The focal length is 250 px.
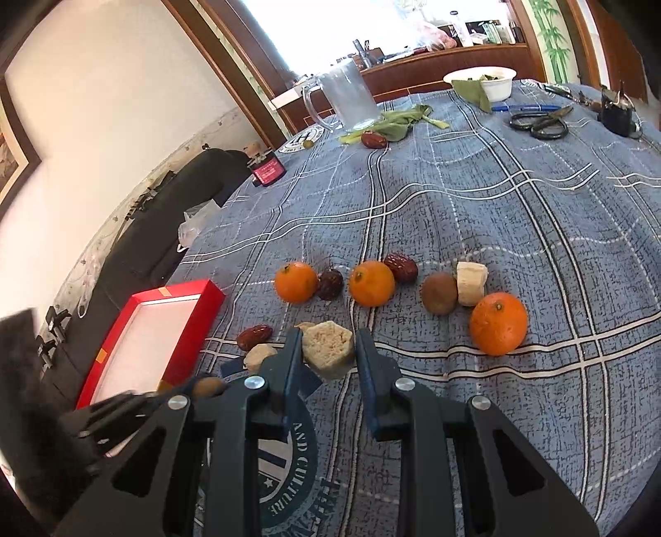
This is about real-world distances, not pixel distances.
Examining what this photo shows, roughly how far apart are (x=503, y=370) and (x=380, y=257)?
132mm

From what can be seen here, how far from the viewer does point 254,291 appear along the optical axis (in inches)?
10.16

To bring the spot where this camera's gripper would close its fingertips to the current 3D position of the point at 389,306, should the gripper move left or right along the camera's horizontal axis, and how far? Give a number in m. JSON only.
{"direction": "right", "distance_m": 0.042}

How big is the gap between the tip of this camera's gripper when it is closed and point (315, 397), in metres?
0.048

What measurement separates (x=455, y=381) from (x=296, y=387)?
0.280ft

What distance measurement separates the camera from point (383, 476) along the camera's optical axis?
0.307 ft

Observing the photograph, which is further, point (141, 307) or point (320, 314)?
point (141, 307)

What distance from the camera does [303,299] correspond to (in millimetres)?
204

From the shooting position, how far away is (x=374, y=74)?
0.739 metres

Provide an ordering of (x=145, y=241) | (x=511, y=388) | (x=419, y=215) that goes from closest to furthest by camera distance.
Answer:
(x=511, y=388) < (x=419, y=215) < (x=145, y=241)

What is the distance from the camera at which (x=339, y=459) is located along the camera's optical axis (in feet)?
0.373

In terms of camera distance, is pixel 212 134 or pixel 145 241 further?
pixel 212 134

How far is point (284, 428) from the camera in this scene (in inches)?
2.55

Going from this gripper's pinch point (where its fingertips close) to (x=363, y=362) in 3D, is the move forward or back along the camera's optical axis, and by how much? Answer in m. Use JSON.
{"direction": "back", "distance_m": 0.036}

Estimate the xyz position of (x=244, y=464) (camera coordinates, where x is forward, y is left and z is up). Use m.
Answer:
(0.046, 0.020, -0.046)

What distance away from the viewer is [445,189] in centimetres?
20.9

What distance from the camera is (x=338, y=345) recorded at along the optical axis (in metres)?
0.108

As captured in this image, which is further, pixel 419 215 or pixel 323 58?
pixel 323 58

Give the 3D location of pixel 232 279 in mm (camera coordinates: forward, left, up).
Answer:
(294, 115, -8)

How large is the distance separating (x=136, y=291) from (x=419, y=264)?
3.840 ft

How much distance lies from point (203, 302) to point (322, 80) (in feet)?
1.333

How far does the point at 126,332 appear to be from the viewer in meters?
0.343

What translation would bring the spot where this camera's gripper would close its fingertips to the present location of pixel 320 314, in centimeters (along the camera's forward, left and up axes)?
(6.6, 0.6, 0.4)

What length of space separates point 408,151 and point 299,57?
1281mm

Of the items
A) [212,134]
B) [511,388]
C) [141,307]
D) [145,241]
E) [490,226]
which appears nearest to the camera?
[511,388]

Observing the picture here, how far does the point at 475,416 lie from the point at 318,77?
49.4cm

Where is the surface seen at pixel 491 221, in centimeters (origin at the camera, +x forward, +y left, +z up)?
(16.7, -12.9, 4.0)
